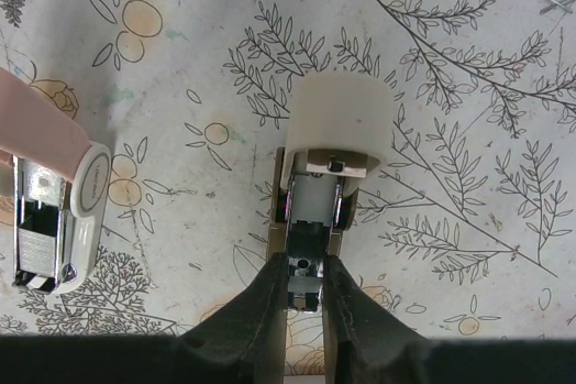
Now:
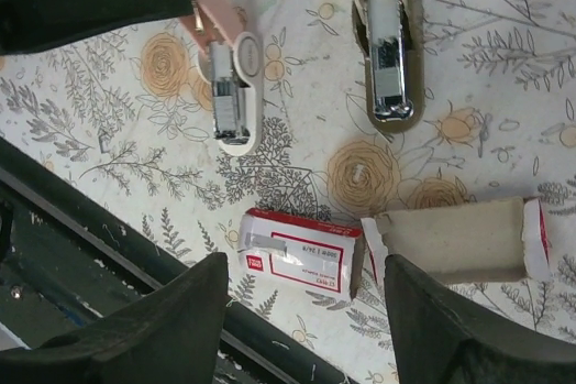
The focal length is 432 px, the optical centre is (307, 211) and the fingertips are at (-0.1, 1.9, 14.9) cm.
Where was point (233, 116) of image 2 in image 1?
[54, 259]
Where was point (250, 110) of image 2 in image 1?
[81, 243]
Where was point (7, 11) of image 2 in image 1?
out of view
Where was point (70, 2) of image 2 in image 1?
out of view
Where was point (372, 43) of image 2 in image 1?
[290, 223]
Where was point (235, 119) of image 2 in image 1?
[58, 260]
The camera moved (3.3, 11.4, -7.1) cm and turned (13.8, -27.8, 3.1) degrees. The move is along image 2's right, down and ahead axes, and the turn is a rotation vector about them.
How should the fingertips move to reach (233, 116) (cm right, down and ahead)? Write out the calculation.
In image 1: (54, 259)
Lens distortion: small
Without the rotation = (54, 259) rotated by (-13.8, 27.8, -3.1) degrees = (287, 364)
Disparity in y = 364 − 116 = 248 px
Pixels from centre = 364 − 211 = 153 px
Depth = (focal length × move down − pixels from centre × move ahead) / disparity = (432 × 11.4 − 153 × (-7.1)) / 248 = (4924.8 − (-1086.3)) / 248 = 6011.1 / 248 = 24.2 cm
Right of the camera = (x − centre x) × depth / focal length = (233 − 307) × 24.2 / 432 = -4.1 cm
Down from the camera = (y − centre y) × depth / focal length = (116 − 211) × 24.2 / 432 = -5.3 cm
Offset = (right, down, depth) − fingertips = (-4.1, -5.3, 24.2) − (-0.1, 1.9, 14.9) = (-4.0, -7.2, 9.3) cm
Between the fingers? no
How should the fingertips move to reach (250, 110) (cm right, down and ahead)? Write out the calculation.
In image 1: (81, 243)
Lens distortion: small
Without the rotation = (81, 243) rotated by (-13.8, 27.8, -3.1) degrees = (309, 349)
Disparity in y = 349 − 110 = 239 px
Pixels from centre = 349 − 211 = 138 px
Depth = (focal length × move down − pixels from centre × move ahead) / disparity = (432 × 11.4 − 138 × (-7.1)) / 239 = (4924.8 − (-979.8)) / 239 = 5904.6 / 239 = 24.7 cm
Right of the camera = (x − centre x) × depth / focal length = (250 − 307) × 24.7 / 432 = -3.3 cm
Down from the camera = (y − centre y) × depth / focal length = (110 − 211) × 24.7 / 432 = -5.8 cm
Offset = (right, down, depth) − fingertips = (-3.3, -5.8, 24.7) − (-0.1, 1.9, 14.9) = (-3.2, -7.7, 9.8) cm
Between the fingers? no
